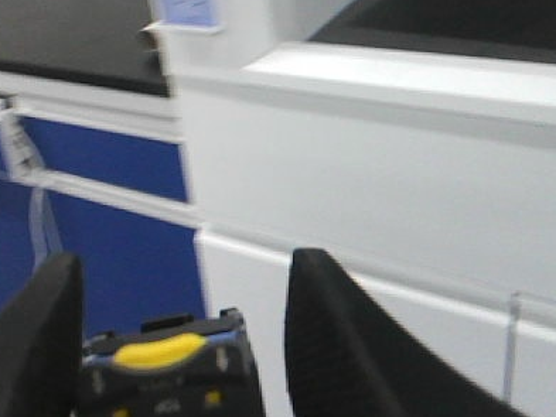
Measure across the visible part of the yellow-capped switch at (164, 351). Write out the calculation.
Real size ≈ 1.4 cm
Opposite edges: (115, 361), (204, 344)
Size in pixels = √((204 - 115)² + (361 - 344)²) = 91 px
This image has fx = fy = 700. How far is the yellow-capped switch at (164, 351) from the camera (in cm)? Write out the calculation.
Depth = focal length · real size / size in pixels = 700 · 1.4 / 91 = 10.8 cm
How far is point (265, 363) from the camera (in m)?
0.890
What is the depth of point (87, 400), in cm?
11.4
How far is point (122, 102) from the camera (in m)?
1.036
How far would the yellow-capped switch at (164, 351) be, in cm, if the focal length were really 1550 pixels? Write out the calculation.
Depth = focal length · real size / size in pixels = 1550 · 1.4 / 91 = 23.8 cm
